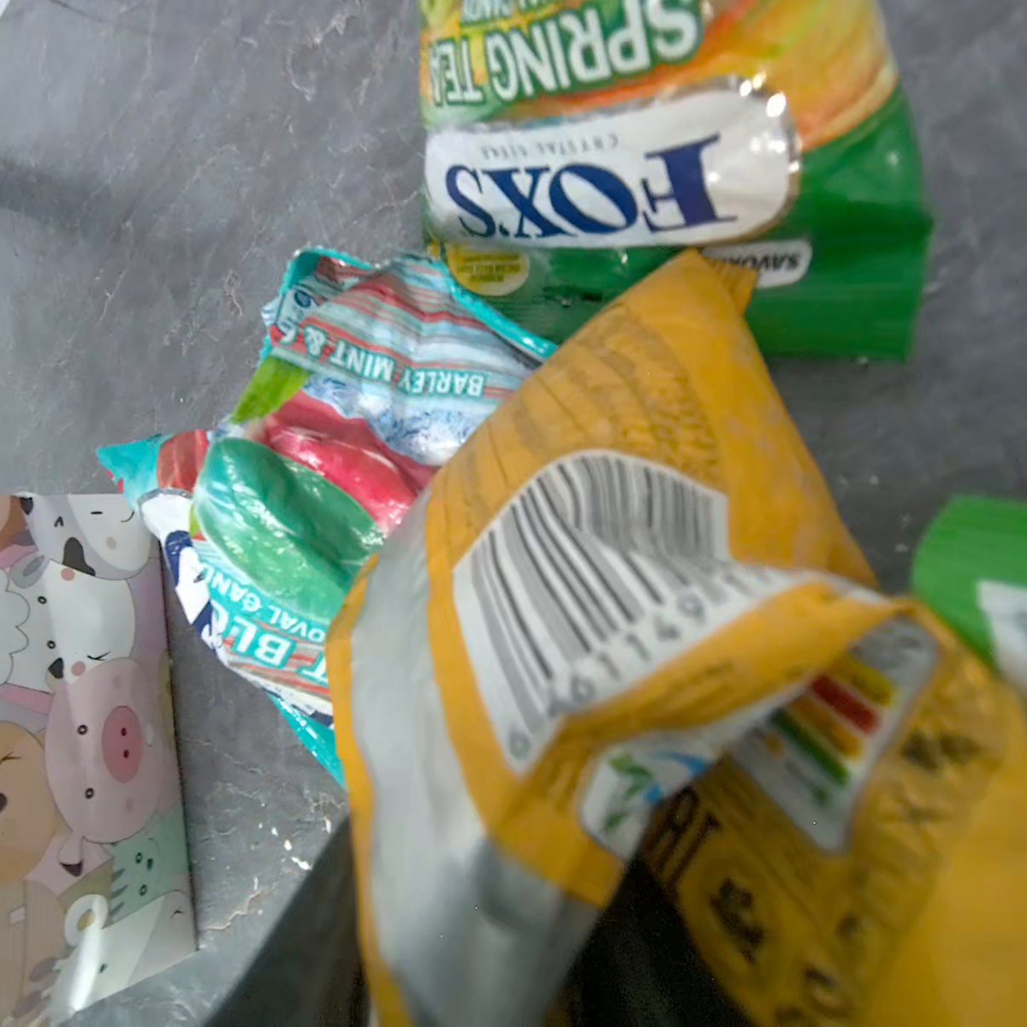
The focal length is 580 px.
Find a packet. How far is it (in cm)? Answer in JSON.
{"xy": [637, 130], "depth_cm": 10.8}
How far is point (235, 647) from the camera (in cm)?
14.2
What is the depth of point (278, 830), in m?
0.23
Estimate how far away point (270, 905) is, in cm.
23.5
